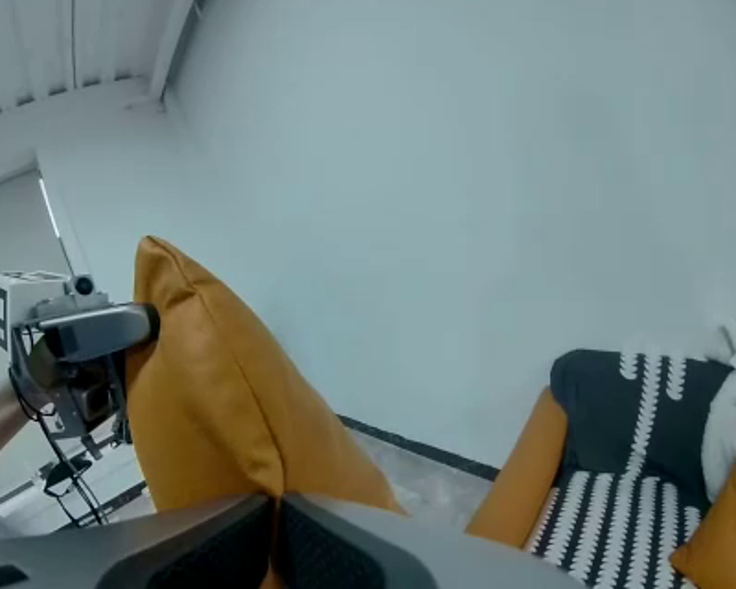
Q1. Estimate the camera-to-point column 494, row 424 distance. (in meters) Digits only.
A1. 1.03

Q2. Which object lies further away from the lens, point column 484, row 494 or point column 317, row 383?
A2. point column 317, row 383

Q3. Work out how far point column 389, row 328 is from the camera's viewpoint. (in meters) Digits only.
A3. 1.22

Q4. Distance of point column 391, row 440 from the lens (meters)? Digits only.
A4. 1.44

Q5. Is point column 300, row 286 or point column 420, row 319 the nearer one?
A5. point column 420, row 319

